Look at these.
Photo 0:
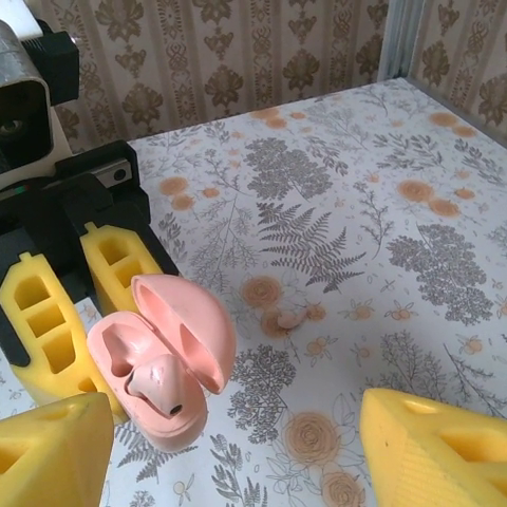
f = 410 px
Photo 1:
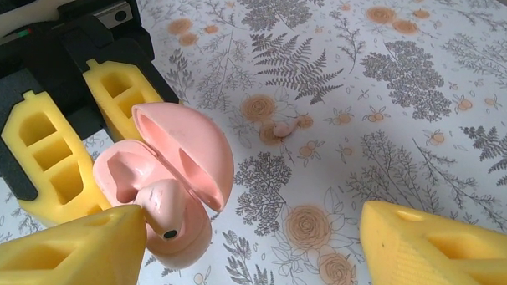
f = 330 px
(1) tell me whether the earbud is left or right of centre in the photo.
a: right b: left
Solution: b
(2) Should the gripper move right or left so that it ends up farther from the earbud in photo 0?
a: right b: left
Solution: a
